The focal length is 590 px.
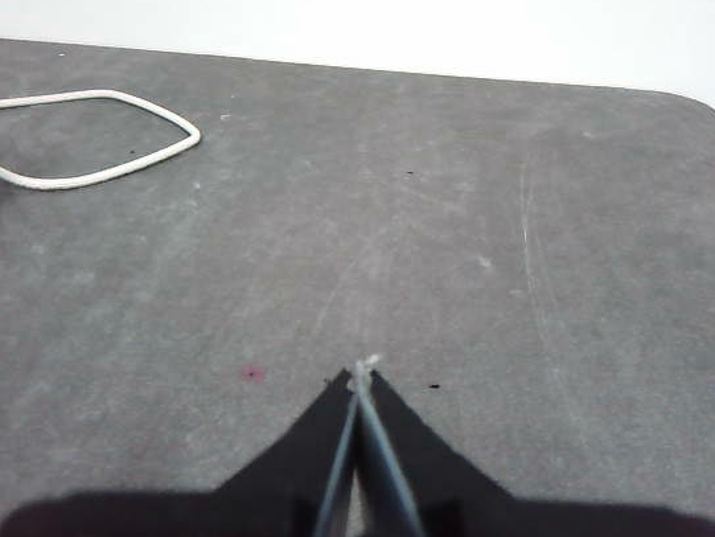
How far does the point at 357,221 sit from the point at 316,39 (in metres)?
0.367

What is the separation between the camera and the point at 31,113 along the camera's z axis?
1.712 ft

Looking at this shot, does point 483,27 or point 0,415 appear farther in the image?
point 483,27

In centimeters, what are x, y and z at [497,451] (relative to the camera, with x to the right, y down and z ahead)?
(6.2, 8.1, 26.3)

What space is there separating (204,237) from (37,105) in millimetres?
271

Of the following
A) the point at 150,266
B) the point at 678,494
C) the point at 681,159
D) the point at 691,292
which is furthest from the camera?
the point at 681,159

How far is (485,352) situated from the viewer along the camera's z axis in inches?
12.40

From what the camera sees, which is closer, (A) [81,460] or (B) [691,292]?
(A) [81,460]

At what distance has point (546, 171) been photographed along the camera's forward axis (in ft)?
1.684

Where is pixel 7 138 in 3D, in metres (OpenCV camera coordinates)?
(-0.277, -0.103, 0.479)

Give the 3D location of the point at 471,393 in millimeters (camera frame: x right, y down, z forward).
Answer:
(55, 61, 290)

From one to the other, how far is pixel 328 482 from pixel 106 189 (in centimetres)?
39.0

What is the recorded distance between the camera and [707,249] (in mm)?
424

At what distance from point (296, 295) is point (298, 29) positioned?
0.454 metres

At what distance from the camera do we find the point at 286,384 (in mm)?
286

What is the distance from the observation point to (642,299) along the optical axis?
1.199ft

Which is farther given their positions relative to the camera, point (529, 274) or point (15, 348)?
point (529, 274)

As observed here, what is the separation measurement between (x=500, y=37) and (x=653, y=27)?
0.582 ft

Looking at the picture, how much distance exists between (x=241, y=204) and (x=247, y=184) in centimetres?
3.1

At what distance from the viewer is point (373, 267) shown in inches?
14.63

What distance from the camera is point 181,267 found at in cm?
35.5

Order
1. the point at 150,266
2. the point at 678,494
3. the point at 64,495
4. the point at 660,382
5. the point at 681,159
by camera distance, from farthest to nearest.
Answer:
1. the point at 681,159
2. the point at 150,266
3. the point at 660,382
4. the point at 678,494
5. the point at 64,495

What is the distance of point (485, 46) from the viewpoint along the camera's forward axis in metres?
0.702
